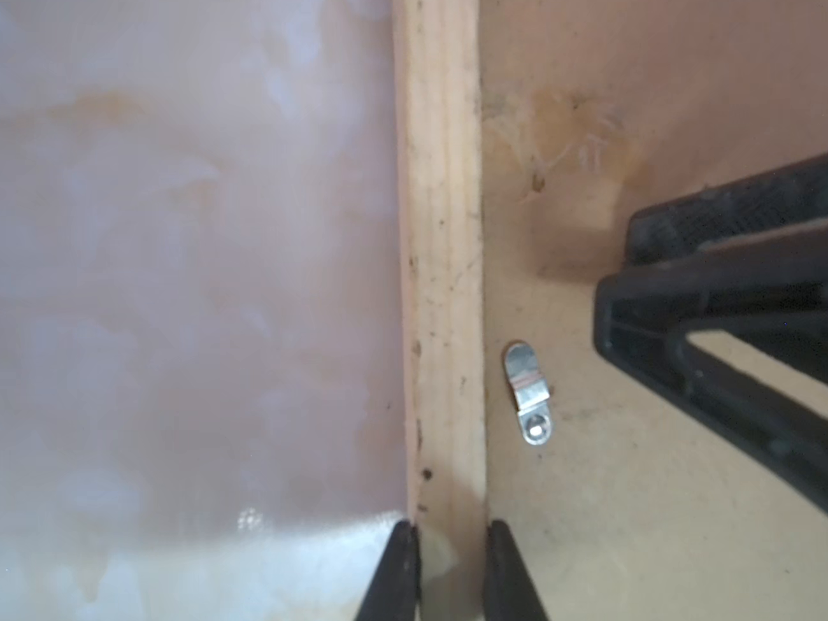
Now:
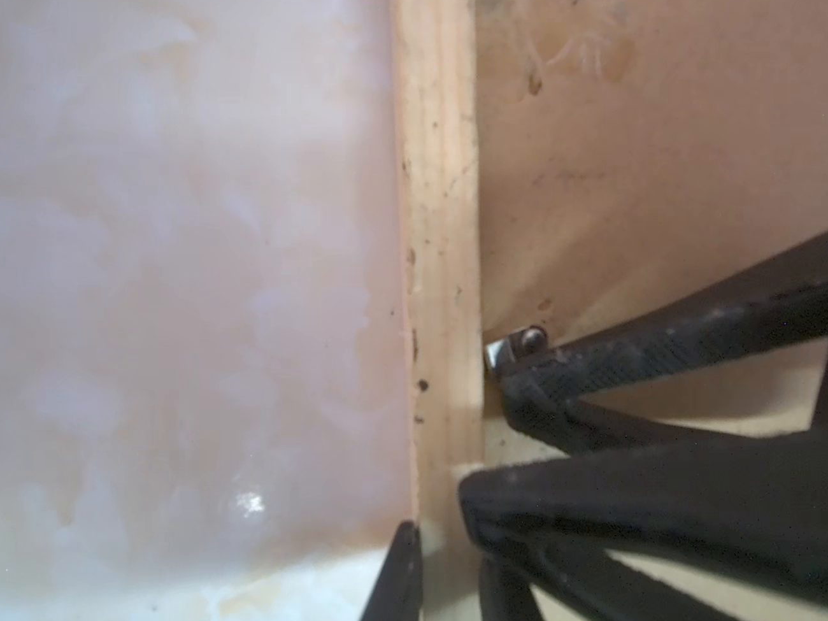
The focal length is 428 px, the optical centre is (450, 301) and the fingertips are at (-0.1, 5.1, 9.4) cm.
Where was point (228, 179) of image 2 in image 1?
[245, 296]
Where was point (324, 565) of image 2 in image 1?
out of view
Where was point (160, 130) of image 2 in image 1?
[186, 256]
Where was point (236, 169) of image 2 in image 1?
[252, 287]
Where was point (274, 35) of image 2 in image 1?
[287, 171]
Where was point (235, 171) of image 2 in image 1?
[251, 288]
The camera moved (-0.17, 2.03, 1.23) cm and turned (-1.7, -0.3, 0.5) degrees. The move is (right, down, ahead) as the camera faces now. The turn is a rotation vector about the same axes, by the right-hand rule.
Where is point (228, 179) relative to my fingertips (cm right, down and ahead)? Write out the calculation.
Same point in image 1: (245, 296)
Lens distortion: small
Without the rotation = (245, 296) rotated by (1.7, 0.3, -0.5) degrees = (248, 285)
Disparity in y = 285 - 179 = 106 px
Pixels from centre = 285 - 301 = -16 px
Depth = (focal length · move down - pixels from centre · move ahead) / disparity = (428 · 2.03 - (-16) · 1.23) / 106 = (868.84 - (-19.68)) / 106 = 888.52 / 106 = 8.4 cm
Right of the camera ≈ -4.3 cm
Down from the camera ≈ -2.2 cm
Offset = (right, down, depth) - fingertips = (-4.3, -2.2, 8.4) - (-0.1, 5.1, 9.4) = (-4.2, -7.3, -1.0) cm
If I closed now, would that point be between the fingertips? no
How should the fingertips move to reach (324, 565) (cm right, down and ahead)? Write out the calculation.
Same point in image 1: out of view, so can't triangulate
Depth by eye ≈ 10.7 cm
Right of the camera ≈ -3.1 cm
Down from the camera ≈ 6.2 cm
Offset = (right, down, depth) - fingertips = (-3.1, 6.2, 10.7) - (-0.1, 5.1, 9.4) = (-3.0, 1.1, 1.3) cm
If I closed now, would that point be between the fingertips? maybe
